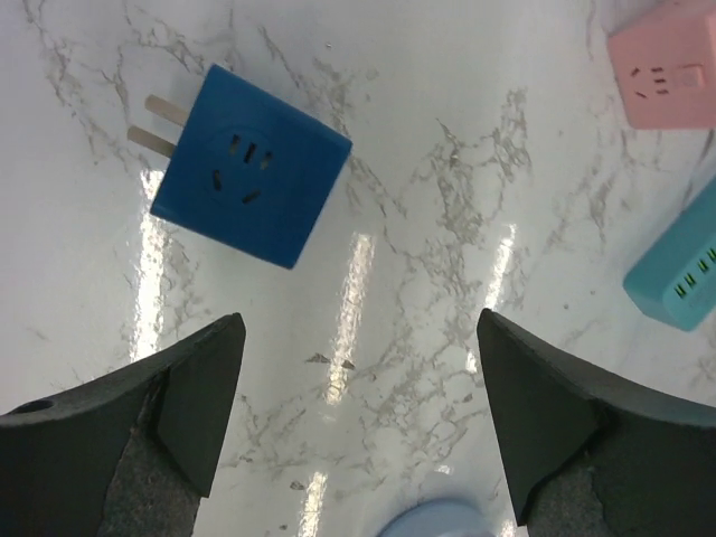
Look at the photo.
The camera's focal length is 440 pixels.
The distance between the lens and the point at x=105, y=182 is 0.204 meters.
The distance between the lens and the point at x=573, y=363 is 0.098 meters.
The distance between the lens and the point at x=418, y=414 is 0.294 meters.
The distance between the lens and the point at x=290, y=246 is 0.177 meters.
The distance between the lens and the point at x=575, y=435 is 0.081 meters.
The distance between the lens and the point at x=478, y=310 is 0.282 meters.
